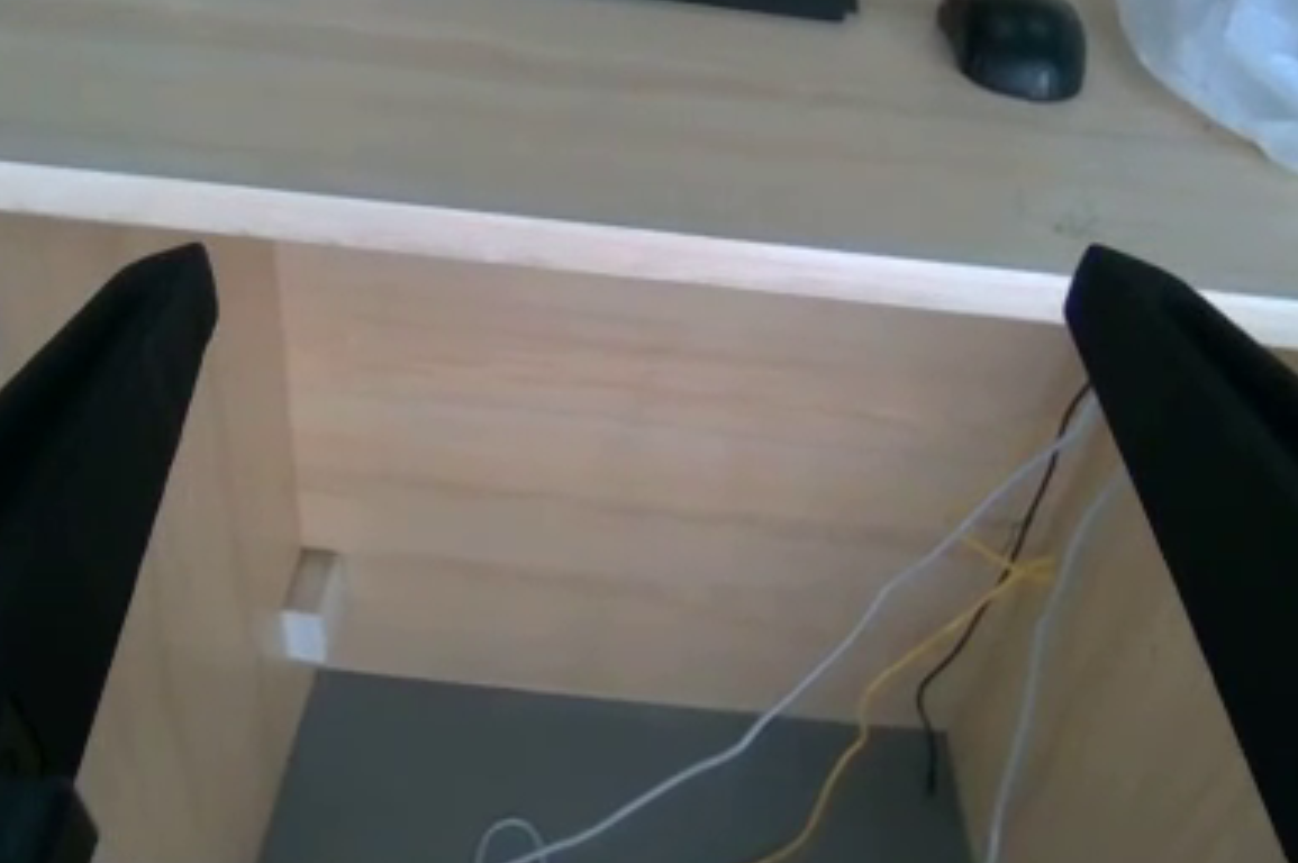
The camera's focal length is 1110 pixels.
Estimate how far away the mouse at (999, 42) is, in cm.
44.1
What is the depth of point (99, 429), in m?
0.10
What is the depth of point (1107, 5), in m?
0.55
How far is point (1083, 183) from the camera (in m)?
0.39
